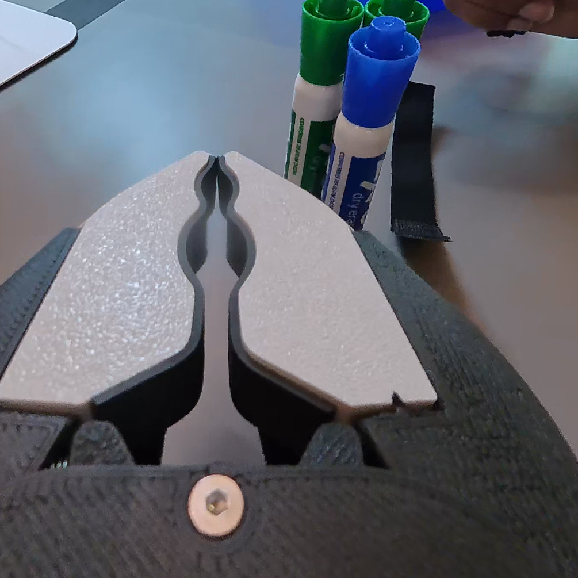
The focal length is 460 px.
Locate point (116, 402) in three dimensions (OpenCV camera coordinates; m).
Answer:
(-0.024, 0.015, 0.067)

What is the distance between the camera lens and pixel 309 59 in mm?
136

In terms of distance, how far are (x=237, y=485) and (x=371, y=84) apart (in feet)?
0.336

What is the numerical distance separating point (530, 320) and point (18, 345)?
0.667 feet

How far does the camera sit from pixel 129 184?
9.26 inches

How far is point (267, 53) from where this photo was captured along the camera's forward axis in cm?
31.6

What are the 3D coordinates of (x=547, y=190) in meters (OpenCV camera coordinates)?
(0.134, -0.056, 0.261)

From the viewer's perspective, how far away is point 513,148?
0.278 meters

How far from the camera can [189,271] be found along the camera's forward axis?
89 millimetres

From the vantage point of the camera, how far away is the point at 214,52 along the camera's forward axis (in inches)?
12.30

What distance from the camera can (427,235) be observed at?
0.219 meters

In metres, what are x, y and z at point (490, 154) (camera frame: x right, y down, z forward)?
(0.113, -0.079, 0.273)

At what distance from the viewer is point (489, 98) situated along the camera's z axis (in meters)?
0.303

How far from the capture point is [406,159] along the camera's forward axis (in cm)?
26.0

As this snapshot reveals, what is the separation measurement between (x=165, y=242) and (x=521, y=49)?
0.362 m
